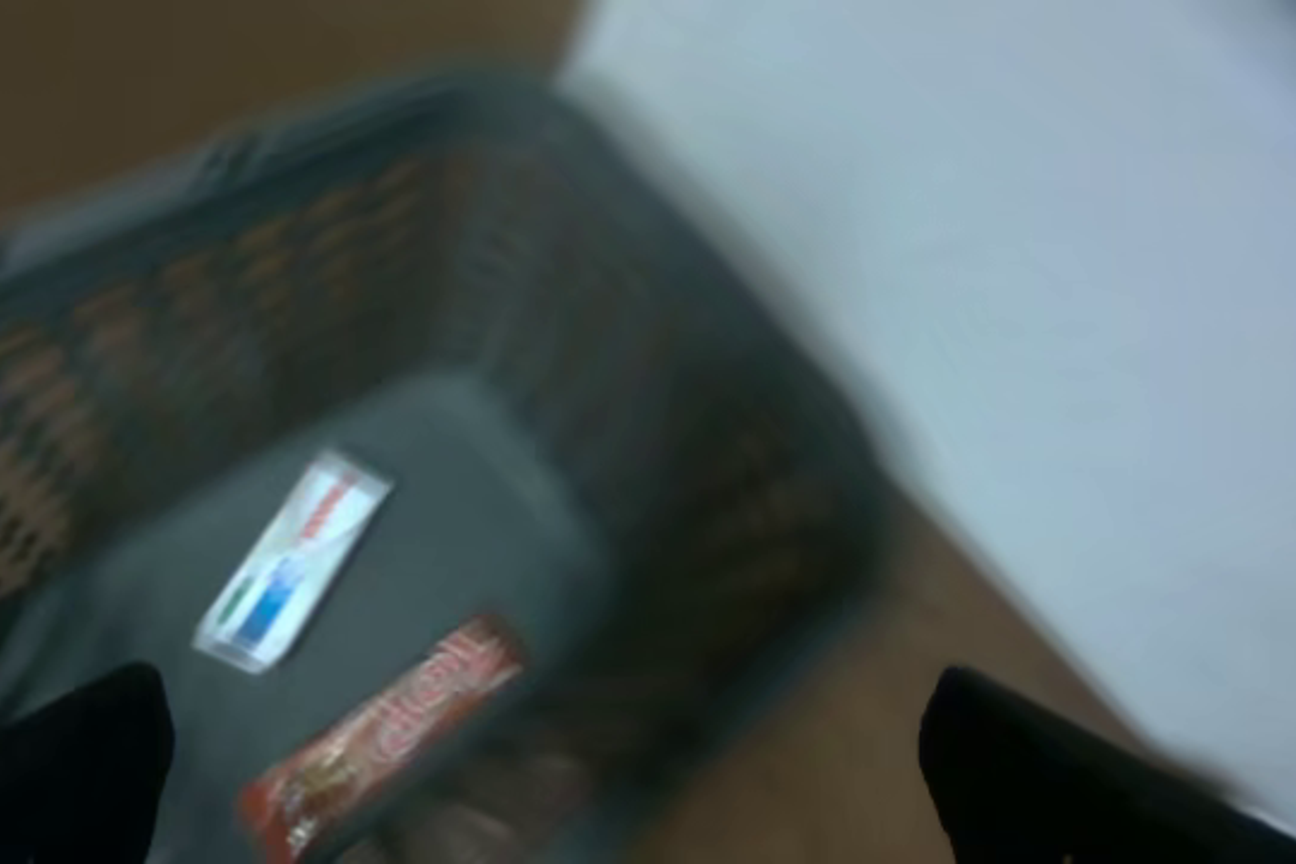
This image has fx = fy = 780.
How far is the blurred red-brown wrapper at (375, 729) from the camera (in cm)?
44.3
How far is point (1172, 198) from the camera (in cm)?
42.4
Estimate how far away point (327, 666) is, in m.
0.471
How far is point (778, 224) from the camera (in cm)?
63.8
